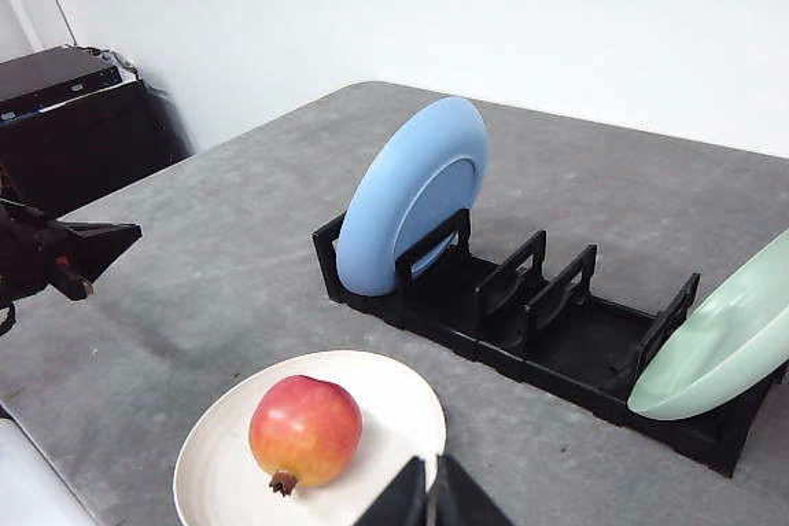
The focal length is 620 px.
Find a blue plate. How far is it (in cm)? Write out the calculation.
Pixel: (424, 175)
Opposite edges: (337, 272), (481, 118)
Span in pixels = sqrt((481 - 337)**2 + (272 - 118)**2) = 211 px
True span ~ 18.3 cm
Distance from the camera = focal length * true span / span in pixels = 620 * 18.3 / 211 = 53.8 cm
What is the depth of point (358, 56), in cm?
115.1
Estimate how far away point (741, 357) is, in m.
0.336
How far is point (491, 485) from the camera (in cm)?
44.6
